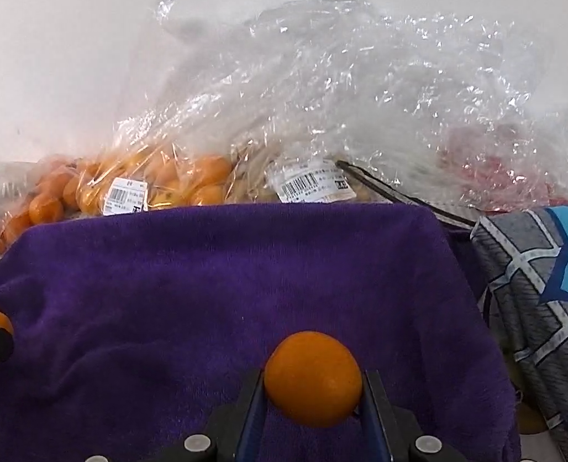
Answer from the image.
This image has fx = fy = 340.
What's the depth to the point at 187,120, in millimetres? The point at 187,120 sits about 305 millimetres away.
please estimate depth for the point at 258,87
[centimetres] 28.5 centimetres, roughly.
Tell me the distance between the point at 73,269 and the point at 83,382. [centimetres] Approximately 10.5 centimetres.
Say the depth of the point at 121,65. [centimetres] 30.7 centimetres or so.
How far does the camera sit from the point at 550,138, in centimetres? Its depth is about 24.8 centimetres.
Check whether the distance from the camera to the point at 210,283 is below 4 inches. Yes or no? no
